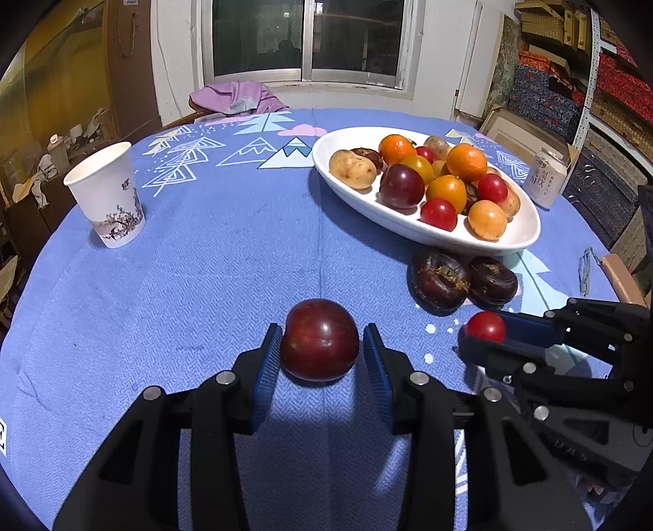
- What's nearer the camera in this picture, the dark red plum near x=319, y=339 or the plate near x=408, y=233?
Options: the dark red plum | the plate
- the dark red plum
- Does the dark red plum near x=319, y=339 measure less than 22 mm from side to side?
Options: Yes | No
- No
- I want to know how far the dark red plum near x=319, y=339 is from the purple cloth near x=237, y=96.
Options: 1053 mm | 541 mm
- 1053 mm
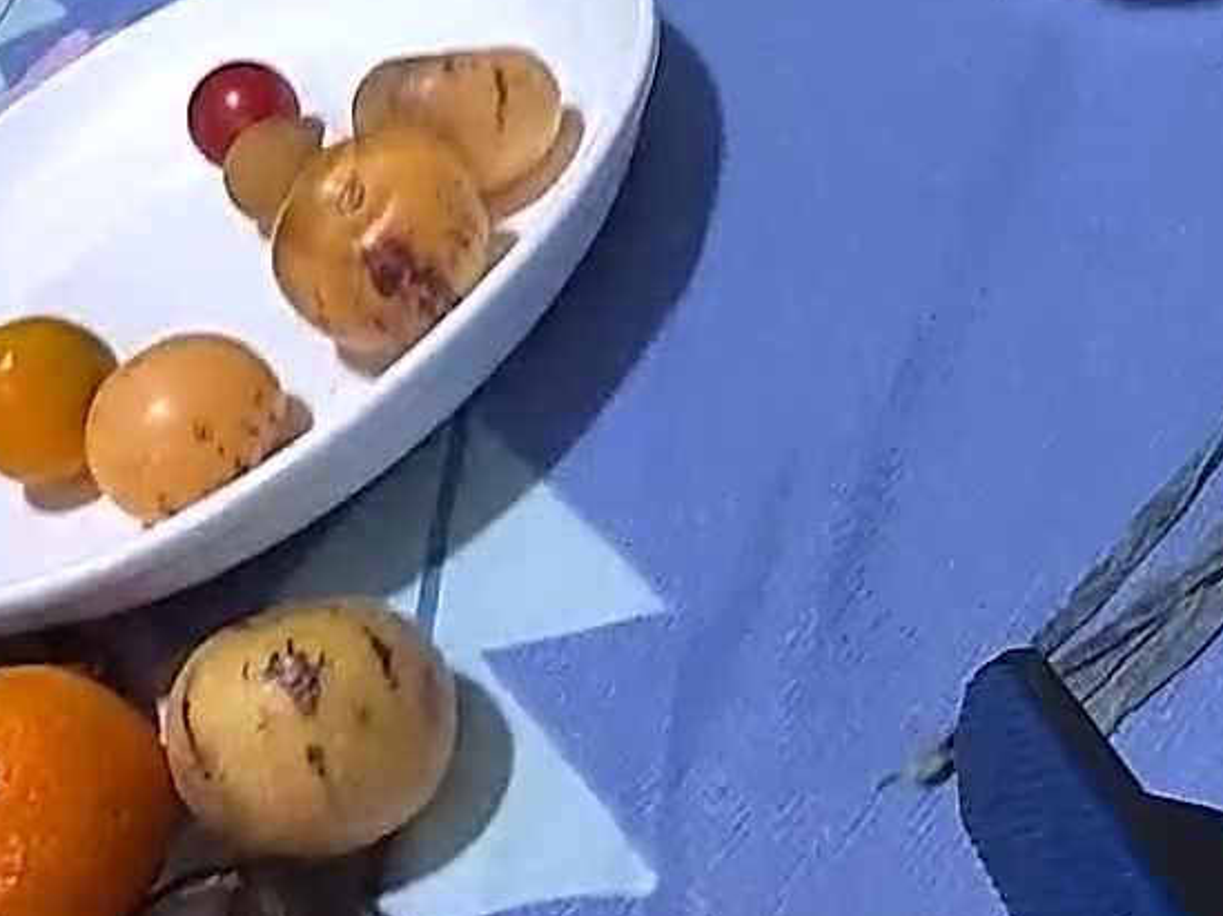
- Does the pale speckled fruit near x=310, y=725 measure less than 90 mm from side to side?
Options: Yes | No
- Yes
